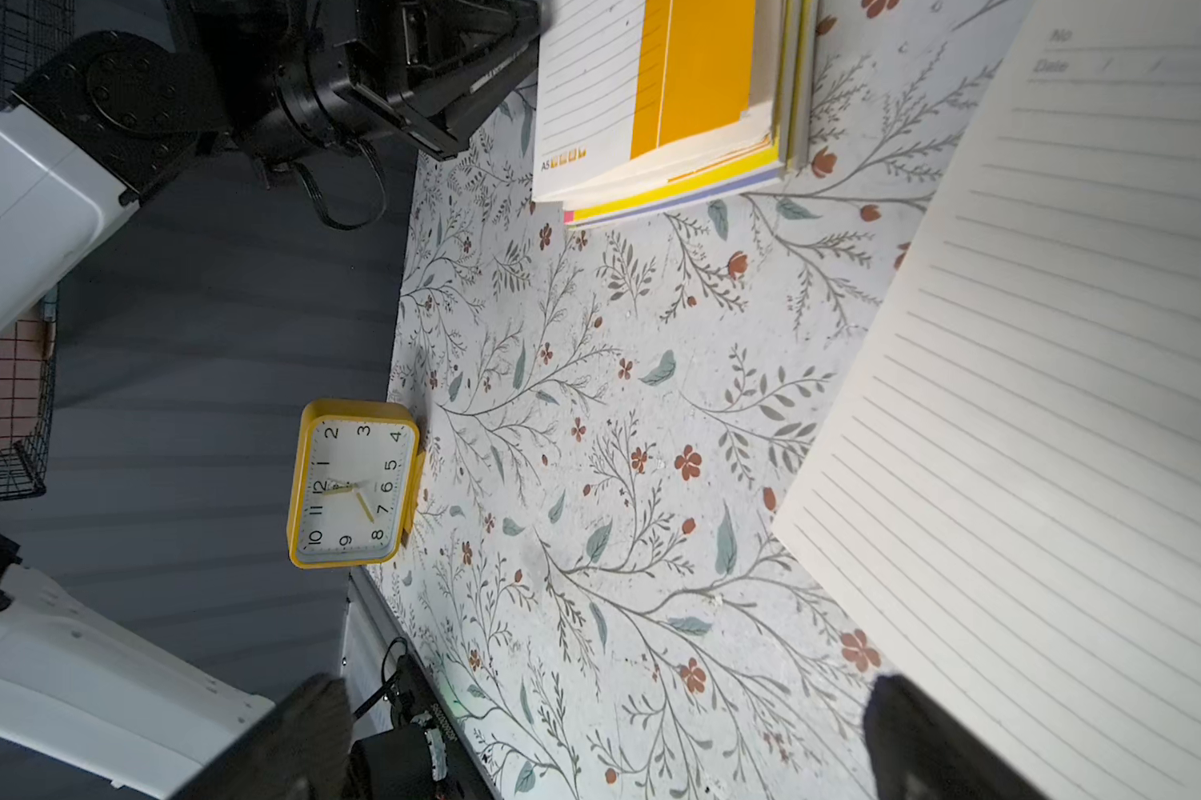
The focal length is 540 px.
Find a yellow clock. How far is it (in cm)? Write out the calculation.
Position in the image: (356, 482)
Endpoints: (344, 566), (366, 402)
Span in pixels = √((366 − 344)² + (566 − 402)²) = 165 px
True span ≈ 15.5 cm
Distance from the camera = focal length × true span / span in pixels = 540 × 15.5 / 165 = 50.7 cm
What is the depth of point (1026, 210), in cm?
17.3
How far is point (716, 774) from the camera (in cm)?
25.0
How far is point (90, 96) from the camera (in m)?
0.247
